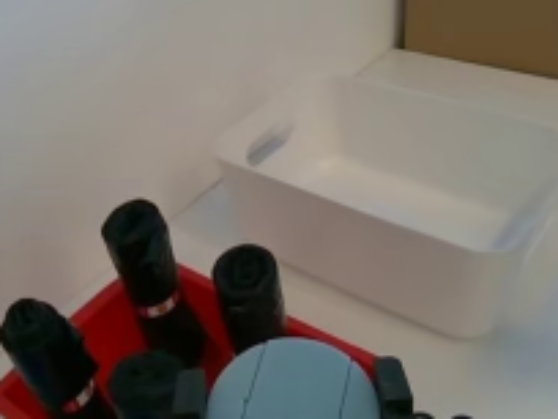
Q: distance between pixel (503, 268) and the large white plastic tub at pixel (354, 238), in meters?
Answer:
About 0.121 m.
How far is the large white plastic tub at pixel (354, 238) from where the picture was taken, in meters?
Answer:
About 0.504 m.
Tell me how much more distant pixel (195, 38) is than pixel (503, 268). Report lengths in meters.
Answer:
About 0.182 m.
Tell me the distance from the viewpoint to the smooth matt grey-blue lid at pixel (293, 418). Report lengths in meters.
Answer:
About 0.170 m.
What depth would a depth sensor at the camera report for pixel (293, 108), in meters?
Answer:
About 0.669 m.
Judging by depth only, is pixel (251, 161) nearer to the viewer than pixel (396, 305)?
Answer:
No.
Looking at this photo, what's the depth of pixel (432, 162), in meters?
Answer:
About 0.644 m.
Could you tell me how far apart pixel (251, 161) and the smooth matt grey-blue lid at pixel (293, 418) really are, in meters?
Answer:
About 0.485 m.
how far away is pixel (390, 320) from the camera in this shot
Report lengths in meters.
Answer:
About 0.541 m.
